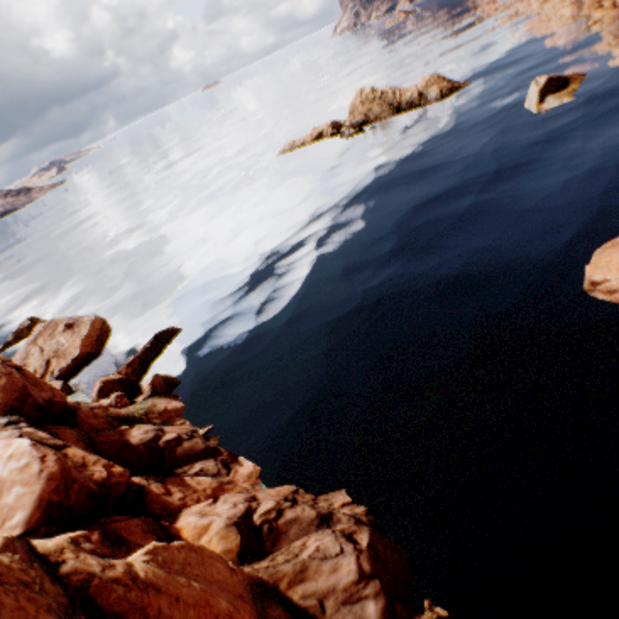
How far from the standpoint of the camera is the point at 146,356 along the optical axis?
22.3m

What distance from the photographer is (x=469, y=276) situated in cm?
1718

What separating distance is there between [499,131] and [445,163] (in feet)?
11.8

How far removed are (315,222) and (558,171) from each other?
12.4 metres

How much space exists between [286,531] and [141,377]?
13.4m

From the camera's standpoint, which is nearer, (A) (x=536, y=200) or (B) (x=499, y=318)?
(B) (x=499, y=318)

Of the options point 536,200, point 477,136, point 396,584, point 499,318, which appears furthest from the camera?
point 477,136

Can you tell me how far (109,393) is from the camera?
62.0 ft

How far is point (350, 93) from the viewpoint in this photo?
65.8m

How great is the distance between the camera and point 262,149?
58.3 m

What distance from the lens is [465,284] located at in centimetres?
1683

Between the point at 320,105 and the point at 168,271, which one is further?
the point at 320,105

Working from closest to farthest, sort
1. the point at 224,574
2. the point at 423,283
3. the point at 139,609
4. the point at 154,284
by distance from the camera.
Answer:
the point at 139,609
the point at 224,574
the point at 423,283
the point at 154,284

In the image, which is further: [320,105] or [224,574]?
[320,105]

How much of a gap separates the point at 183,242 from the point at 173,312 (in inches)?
496

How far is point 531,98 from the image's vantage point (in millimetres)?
29823

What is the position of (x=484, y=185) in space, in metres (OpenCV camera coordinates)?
(7.56, -5.22, 23.44)

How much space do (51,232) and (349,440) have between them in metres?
73.7

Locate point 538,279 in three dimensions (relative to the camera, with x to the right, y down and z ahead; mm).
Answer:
(6581, -804, 15282)

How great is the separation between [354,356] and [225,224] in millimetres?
23581

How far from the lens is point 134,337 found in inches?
1022

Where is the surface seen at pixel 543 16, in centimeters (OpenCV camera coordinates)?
(2272, -2793, 5412)

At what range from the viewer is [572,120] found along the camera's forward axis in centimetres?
2553
